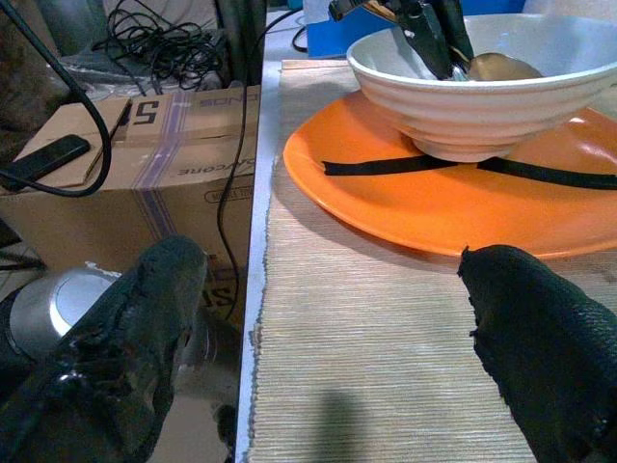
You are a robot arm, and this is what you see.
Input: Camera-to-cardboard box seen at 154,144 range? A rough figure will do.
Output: Looks like 27 inches.
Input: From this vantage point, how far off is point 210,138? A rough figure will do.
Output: That's 27 inches.
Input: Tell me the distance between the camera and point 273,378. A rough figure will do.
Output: That's 6 inches.
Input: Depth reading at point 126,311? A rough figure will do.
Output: 3 inches.
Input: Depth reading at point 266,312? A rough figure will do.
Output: Estimated at 7 inches.
